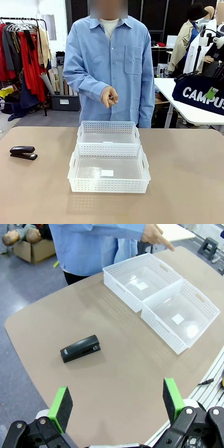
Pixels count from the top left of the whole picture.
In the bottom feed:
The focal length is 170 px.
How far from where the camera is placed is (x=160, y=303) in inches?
26.13

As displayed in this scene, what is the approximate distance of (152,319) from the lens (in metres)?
0.56

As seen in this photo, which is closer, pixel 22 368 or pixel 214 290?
pixel 214 290

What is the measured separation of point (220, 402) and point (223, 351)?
0.933ft

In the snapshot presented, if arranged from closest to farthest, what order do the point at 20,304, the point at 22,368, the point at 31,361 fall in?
the point at 31,361
the point at 22,368
the point at 20,304

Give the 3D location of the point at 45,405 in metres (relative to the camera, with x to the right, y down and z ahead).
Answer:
(-0.534, 0.557, 1.209)

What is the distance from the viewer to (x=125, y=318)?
603 mm

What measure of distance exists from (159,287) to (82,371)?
50.4 centimetres

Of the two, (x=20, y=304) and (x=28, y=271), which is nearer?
(x=20, y=304)

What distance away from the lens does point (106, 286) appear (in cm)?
68.0

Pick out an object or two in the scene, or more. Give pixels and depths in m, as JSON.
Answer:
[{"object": "stapler", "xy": [80, 348], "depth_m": 0.472}]

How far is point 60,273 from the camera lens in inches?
80.14

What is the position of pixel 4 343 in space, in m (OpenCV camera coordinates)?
(-1.055, 0.068, 1.440)

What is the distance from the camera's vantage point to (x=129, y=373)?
0.50 meters

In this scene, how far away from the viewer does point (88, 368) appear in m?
0.49

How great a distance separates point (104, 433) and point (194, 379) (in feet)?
1.11

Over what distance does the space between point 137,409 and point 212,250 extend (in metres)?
3.50

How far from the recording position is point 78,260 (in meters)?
0.69
